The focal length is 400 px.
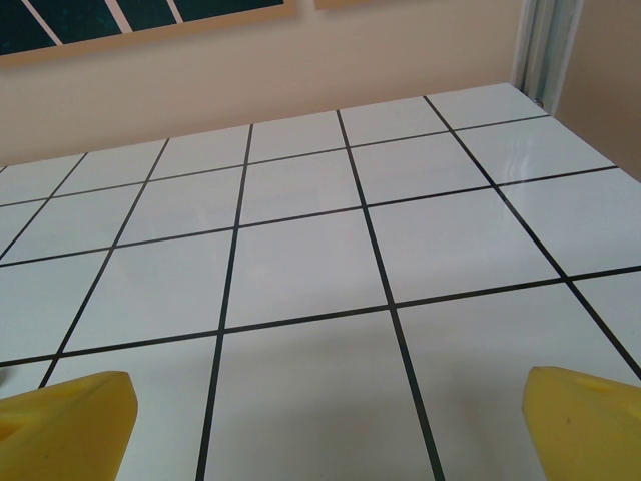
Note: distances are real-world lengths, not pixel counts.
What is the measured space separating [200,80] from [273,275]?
0.948ft

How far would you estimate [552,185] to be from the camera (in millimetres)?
291

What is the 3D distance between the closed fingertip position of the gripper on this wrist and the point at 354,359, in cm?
11.4

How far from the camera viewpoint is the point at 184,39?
0.412m

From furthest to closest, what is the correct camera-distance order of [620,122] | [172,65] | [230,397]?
[172,65] → [620,122] → [230,397]

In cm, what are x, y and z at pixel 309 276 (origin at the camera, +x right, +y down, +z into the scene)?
(-0.7, 2.0, 25.4)

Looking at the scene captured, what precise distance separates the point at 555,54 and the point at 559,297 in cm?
33.6

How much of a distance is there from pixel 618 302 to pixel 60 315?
334mm

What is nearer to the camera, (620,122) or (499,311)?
(499,311)

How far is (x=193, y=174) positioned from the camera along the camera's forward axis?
383mm

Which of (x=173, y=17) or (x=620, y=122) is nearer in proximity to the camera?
(x=620, y=122)

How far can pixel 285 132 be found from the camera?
16.75 inches

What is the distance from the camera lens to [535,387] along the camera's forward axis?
0.089m

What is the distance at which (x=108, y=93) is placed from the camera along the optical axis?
1.437ft

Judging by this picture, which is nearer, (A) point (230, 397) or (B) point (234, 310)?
(A) point (230, 397)

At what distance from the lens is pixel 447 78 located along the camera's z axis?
0.461m

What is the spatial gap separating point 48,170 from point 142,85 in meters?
0.143

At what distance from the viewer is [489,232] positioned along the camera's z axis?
0.858ft

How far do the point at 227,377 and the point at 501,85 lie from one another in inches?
16.76

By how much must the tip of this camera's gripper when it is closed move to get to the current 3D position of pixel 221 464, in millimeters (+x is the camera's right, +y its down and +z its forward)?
(-45, 62, 79)

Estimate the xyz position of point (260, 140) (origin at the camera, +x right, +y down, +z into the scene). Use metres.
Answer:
(-0.063, -0.110, 0.419)

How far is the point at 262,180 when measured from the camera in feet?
1.167

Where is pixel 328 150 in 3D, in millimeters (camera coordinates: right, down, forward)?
(8, -91, 382)

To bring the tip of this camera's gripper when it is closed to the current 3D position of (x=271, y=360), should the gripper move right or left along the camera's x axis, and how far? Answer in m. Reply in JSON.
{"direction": "left", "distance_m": 0.028}

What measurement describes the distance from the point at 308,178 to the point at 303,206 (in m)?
0.042

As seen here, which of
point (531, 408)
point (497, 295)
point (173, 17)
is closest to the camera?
point (531, 408)

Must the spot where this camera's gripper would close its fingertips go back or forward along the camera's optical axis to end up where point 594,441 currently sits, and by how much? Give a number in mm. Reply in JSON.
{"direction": "back", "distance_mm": 23}
